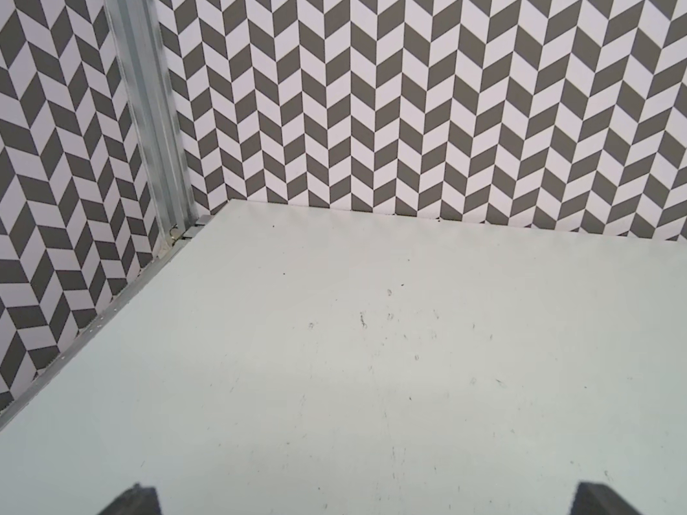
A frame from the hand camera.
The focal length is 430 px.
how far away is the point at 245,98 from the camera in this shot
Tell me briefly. The point at 245,98 has a depth from the camera of 46.0 cm.
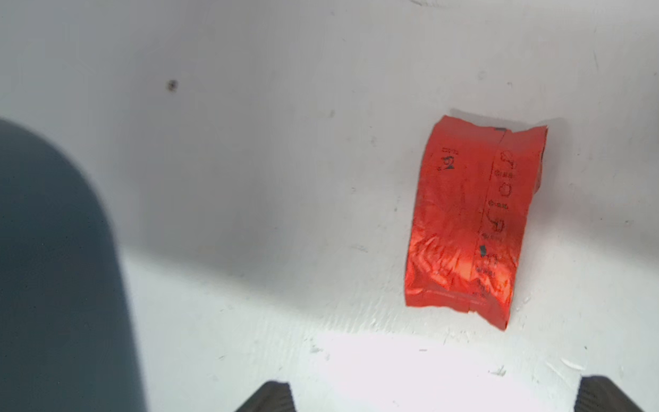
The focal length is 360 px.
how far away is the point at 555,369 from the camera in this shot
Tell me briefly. The point at 555,369 has a depth from the camera of 15.7 cm.
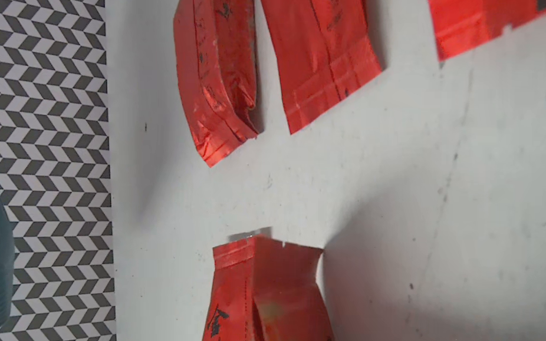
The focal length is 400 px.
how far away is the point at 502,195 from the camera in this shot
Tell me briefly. The point at 502,195 has a depth from the camera of 8.2 cm.
